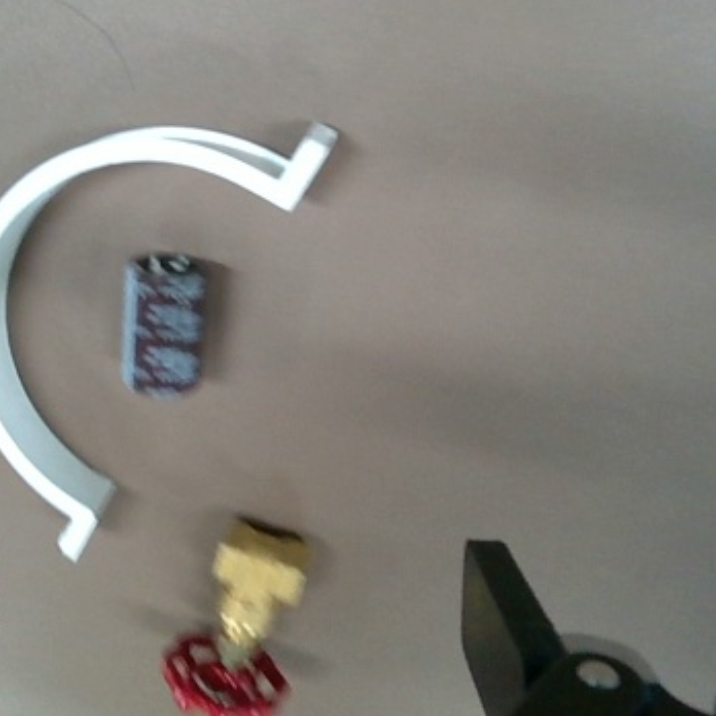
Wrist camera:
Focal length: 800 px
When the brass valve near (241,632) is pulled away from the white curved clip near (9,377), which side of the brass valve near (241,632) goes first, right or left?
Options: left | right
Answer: right
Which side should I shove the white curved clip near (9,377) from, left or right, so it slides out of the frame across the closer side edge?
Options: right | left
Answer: right
